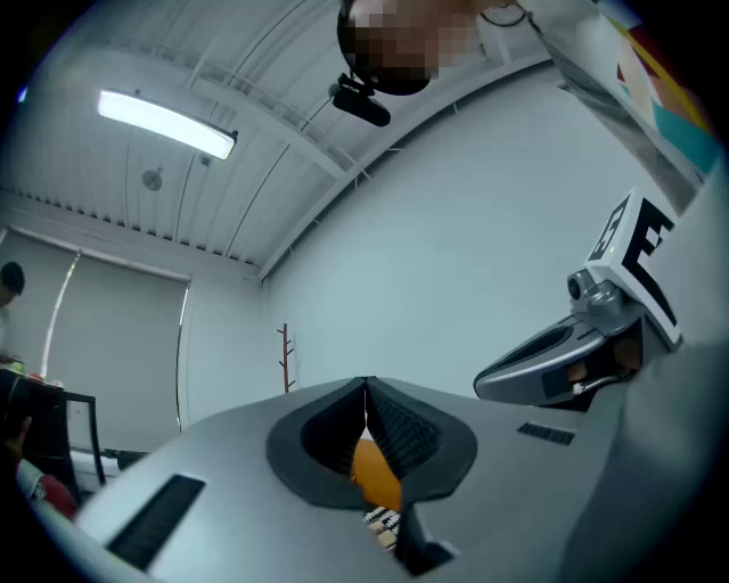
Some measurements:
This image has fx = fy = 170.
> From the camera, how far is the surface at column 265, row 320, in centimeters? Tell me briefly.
About 236.3 cm from the camera.
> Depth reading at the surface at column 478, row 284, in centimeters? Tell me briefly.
About 79.5 cm.
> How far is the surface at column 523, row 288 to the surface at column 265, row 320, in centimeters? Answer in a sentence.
My estimate is 285.8 cm.
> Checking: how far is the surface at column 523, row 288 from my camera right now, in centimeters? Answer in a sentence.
It's about 64.7 cm away.
